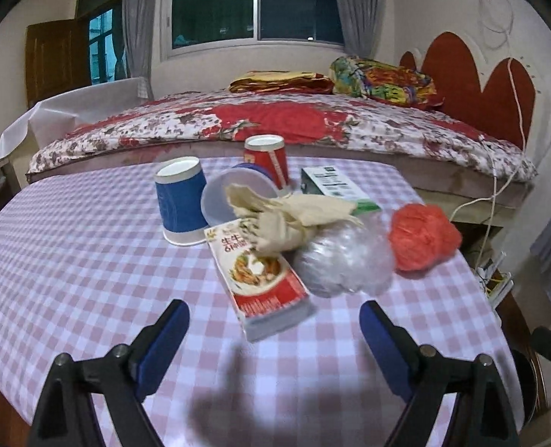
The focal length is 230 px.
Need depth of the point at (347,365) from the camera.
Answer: approx. 13.9 cm
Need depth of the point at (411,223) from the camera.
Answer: approx. 20.6 cm
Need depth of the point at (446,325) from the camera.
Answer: approx. 15.2 cm
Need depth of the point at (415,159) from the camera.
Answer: approx. 47.3 cm
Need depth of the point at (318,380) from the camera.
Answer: approx. 13.1 cm
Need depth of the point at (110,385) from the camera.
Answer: approx. 4.5 cm
